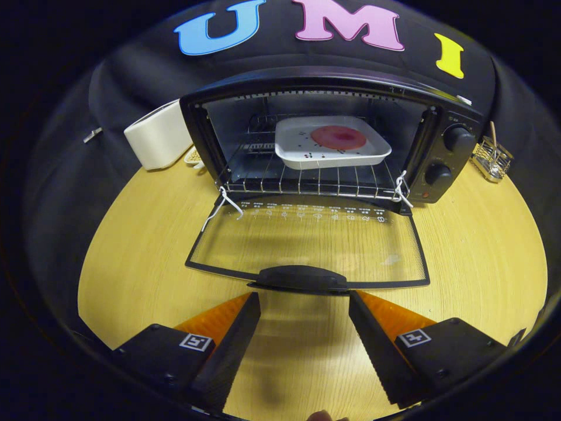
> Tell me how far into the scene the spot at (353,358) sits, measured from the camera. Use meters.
About 0.125 meters from the camera.
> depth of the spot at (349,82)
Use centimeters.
Maybe 11.7 centimeters.
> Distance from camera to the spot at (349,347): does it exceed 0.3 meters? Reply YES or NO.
NO
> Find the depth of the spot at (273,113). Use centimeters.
I'd say 35.6 centimeters.
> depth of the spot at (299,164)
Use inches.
Approximately 8.3 inches.
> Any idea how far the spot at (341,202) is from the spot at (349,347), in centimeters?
Roughly 21.1 centimeters.
